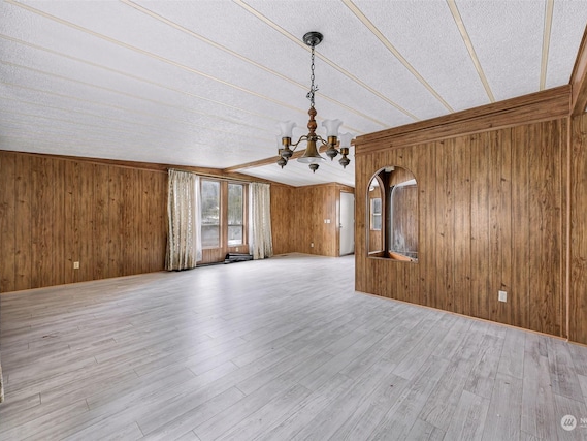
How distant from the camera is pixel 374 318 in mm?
3141

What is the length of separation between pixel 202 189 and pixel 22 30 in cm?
521

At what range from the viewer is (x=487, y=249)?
9.66ft

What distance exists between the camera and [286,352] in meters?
2.42

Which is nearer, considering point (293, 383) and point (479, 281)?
point (293, 383)

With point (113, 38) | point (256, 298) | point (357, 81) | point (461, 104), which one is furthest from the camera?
point (256, 298)

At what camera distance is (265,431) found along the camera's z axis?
155 centimetres

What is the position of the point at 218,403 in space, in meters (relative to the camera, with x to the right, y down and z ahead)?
(-0.49, 1.21, 1.80)

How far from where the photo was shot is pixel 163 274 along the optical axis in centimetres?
589

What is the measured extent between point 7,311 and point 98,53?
3.71m

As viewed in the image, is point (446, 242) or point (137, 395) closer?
point (137, 395)

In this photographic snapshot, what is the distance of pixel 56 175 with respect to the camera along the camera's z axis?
4966 millimetres

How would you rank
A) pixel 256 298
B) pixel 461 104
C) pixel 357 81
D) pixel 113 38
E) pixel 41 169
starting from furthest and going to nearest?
pixel 41 169 → pixel 256 298 → pixel 461 104 → pixel 357 81 → pixel 113 38

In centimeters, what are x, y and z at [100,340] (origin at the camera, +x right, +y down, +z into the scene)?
(-191, 119, 277)

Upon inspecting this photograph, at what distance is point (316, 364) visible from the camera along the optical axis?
2226 mm

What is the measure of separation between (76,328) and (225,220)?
4.50 metres

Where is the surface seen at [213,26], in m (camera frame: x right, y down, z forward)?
(-0.49, -1.18, 1.66)

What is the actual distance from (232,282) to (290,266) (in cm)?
185

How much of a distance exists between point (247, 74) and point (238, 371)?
2402mm

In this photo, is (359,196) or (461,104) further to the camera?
(359,196)

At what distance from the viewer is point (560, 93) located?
2407 millimetres

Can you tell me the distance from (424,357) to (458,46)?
2438 millimetres

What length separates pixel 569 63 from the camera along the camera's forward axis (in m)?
1.95
